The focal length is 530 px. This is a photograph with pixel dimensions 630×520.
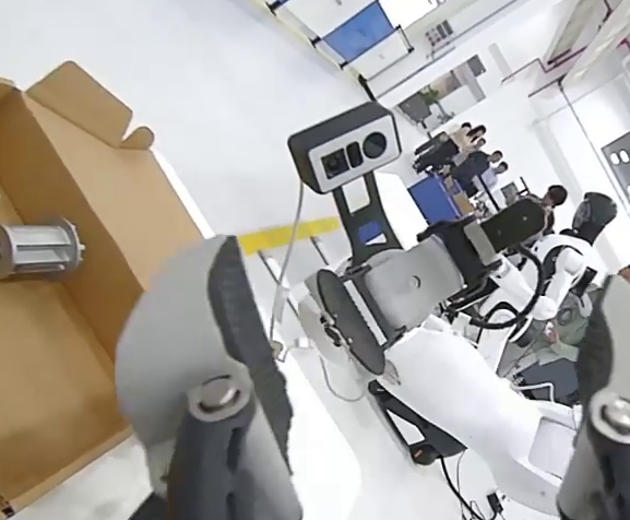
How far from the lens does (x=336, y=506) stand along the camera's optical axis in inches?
27.48

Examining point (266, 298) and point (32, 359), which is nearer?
point (32, 359)

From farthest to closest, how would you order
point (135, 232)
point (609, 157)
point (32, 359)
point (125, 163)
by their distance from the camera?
point (609, 157)
point (125, 163)
point (135, 232)
point (32, 359)

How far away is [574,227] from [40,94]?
2454mm

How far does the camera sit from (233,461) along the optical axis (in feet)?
0.264

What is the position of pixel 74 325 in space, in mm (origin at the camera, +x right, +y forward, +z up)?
(-213, 514, -59)

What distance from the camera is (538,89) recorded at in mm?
6517

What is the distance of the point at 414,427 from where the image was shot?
2748 mm

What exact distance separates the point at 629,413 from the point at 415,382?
1.280 feet

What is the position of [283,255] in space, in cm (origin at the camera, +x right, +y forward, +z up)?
(-15.7, 278.6, 2.3)

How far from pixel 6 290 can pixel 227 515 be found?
0.468 metres

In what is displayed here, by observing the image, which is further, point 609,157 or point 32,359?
point 609,157

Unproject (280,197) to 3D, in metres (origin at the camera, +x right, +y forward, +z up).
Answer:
(-0.197, 3.194, 0.365)

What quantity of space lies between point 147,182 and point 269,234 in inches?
80.77

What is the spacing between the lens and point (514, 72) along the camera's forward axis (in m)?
6.586

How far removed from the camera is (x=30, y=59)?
6.279 feet

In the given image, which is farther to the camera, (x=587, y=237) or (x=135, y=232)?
(x=587, y=237)

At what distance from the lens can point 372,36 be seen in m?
6.554

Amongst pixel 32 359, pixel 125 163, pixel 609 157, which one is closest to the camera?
pixel 32 359

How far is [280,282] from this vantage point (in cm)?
246.8

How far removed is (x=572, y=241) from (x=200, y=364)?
2558mm

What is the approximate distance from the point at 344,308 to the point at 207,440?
0.205m

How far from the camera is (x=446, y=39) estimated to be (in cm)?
543.2
